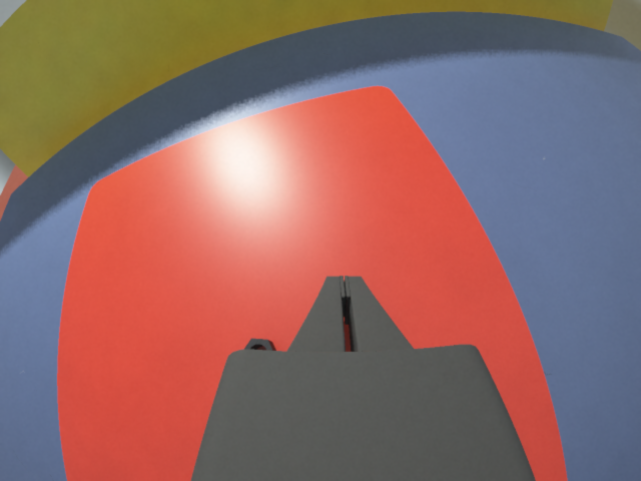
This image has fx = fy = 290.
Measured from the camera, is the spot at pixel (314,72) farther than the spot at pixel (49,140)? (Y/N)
N

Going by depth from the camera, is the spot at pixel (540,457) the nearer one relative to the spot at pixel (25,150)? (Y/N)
Y

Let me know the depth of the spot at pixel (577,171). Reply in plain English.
The distance between the camera and the spot at pixel (577,171) comes out to 172 millimetres.

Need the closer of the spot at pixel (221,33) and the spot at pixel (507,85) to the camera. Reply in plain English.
Measured from the camera, the closer of the spot at pixel (221,33) and the spot at pixel (507,85) is the spot at pixel (507,85).

